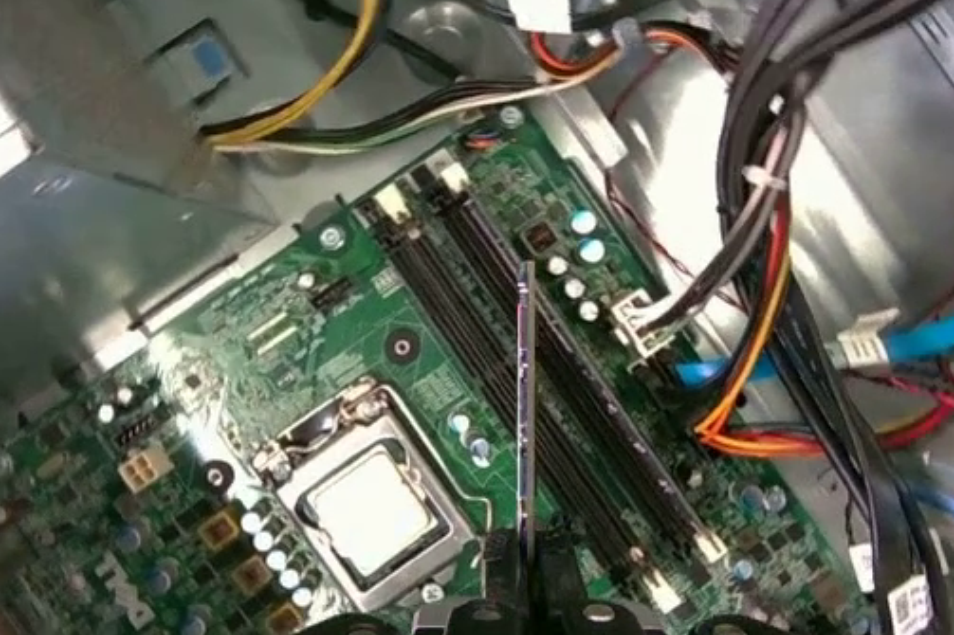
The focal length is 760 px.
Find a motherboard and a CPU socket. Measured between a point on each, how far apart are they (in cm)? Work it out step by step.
Motherboard: at (293, 463), depth ≈ 24.5 cm
CPU socket: at (365, 493), depth ≈ 24.4 cm
Difference in the image plane ≈ 2.6 cm
Depth difference = 24.5 − 24.4 = 0.1 cm
Straight-line distance = √(difference in the image plane² + depth difference²) = √(2.6² + 0.1²) = 2.6 cm
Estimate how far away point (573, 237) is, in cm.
25.3
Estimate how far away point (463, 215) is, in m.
0.244
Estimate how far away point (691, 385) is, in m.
0.226
